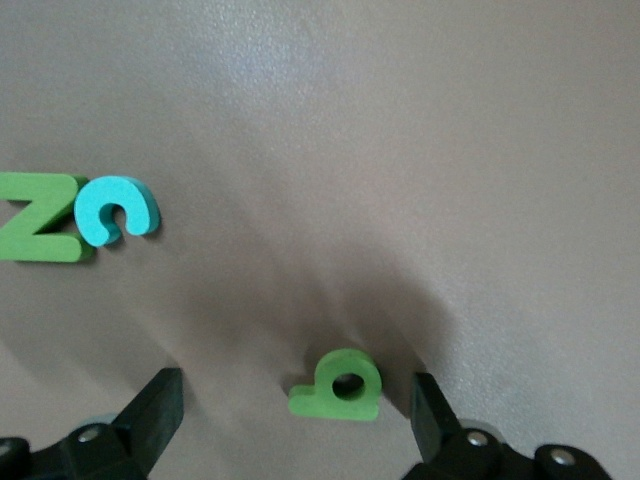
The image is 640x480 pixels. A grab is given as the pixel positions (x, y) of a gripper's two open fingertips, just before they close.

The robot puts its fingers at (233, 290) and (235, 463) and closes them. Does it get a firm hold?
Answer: No

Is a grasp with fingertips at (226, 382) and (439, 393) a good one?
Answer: Yes

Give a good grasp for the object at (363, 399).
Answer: [[247, 383], [419, 389]]

